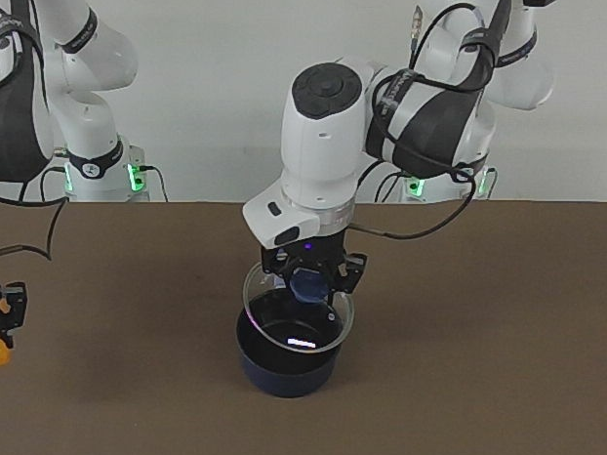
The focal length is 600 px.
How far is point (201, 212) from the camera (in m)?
1.23
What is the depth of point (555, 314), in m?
1.08
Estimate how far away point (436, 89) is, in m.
0.62
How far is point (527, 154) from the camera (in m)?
1.96
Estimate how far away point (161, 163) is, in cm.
195.4
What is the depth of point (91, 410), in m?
0.96
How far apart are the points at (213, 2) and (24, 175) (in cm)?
113.3
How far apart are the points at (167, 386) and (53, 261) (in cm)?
36.3
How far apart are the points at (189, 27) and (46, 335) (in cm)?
99.0
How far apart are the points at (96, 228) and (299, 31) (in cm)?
83.7
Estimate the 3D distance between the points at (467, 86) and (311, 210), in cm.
20.7
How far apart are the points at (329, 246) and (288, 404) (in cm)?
33.3
